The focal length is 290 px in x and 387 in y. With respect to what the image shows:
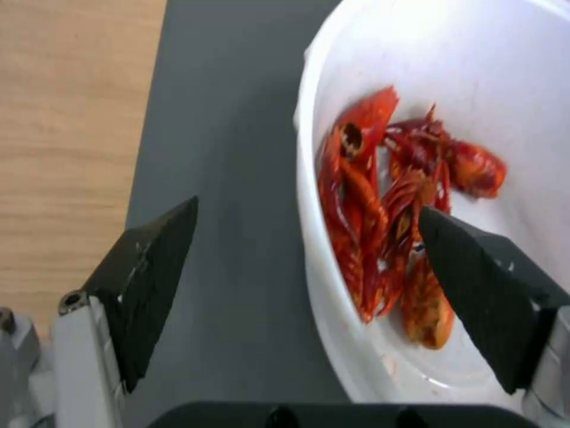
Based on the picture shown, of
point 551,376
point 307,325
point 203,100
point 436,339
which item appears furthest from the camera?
point 203,100

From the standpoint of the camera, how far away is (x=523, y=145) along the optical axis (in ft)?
0.704

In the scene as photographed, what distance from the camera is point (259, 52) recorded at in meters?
0.277

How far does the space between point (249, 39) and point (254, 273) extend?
17.8cm

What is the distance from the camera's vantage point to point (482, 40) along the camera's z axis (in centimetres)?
20.8

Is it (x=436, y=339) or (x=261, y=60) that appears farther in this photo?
(x=261, y=60)

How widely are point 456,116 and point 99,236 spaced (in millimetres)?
273

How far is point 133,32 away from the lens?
0.264 m

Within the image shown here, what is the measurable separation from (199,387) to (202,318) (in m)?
0.031

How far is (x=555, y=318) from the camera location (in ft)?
0.227

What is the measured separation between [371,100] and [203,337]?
0.165m

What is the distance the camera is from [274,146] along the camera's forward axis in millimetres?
243

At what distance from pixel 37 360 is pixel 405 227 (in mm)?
180

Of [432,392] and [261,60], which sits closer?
[432,392]

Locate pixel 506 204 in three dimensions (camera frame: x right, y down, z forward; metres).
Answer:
(0.173, -0.007, 0.224)

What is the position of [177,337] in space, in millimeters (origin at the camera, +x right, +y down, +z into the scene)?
(-67, 57, 183)

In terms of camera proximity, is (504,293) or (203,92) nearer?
(504,293)

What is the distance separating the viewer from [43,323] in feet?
0.563

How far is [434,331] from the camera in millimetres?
162

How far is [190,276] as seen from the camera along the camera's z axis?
0.645 feet

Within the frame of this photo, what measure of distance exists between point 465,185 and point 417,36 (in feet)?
0.300

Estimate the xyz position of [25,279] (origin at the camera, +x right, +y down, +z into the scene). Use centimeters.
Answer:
(-16.0, 2.9, 17.8)

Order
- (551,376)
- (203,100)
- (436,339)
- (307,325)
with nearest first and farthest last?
1. (551,376)
2. (436,339)
3. (307,325)
4. (203,100)
